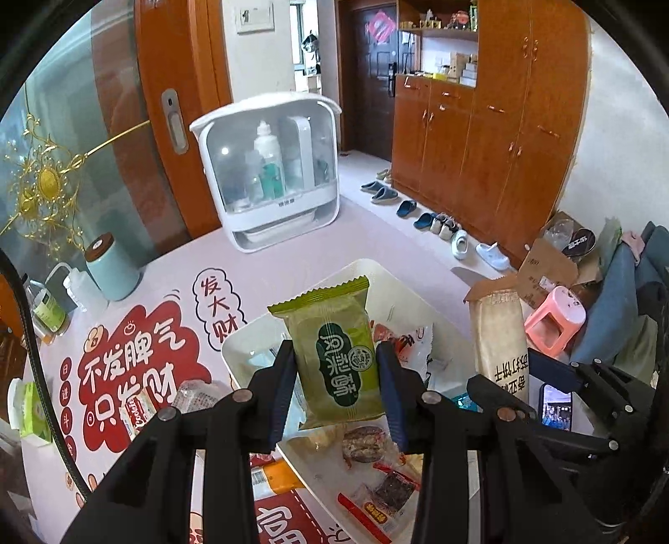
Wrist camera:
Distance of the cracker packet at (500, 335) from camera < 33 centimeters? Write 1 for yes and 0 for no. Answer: 1
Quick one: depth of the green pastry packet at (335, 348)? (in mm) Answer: 110
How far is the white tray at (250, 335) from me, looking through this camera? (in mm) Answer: 311
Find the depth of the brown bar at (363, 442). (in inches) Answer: 10
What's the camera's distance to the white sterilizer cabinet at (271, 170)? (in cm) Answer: 45
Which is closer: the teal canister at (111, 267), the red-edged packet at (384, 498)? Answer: red-edged packet
